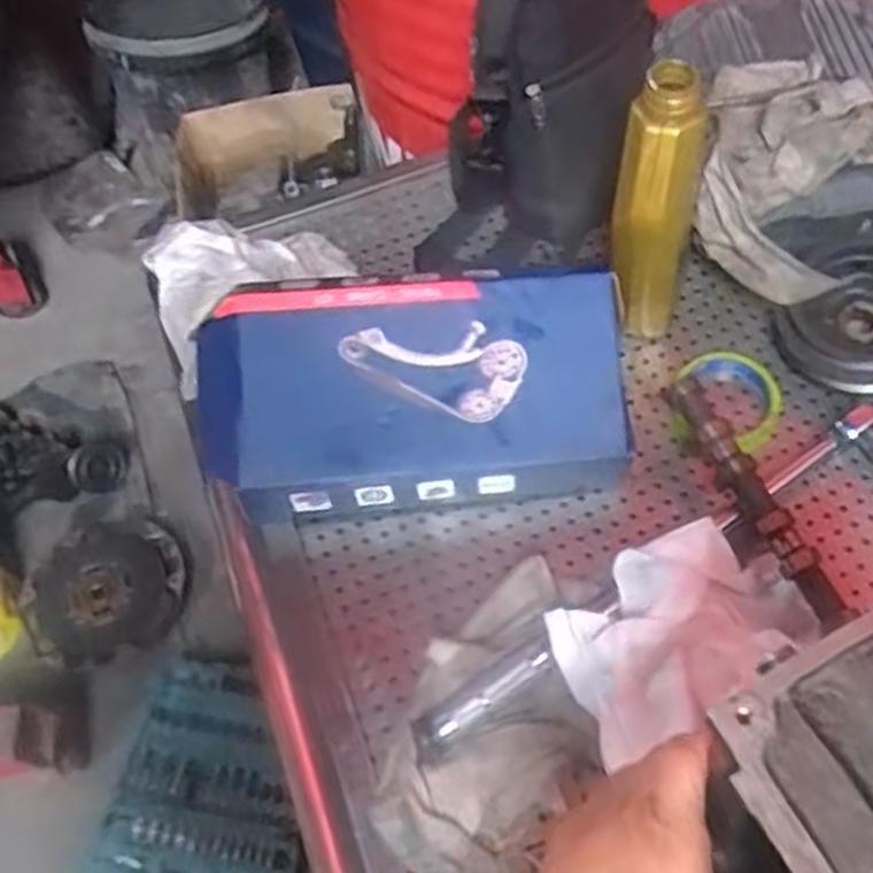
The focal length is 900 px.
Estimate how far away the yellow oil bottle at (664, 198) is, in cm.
72.7
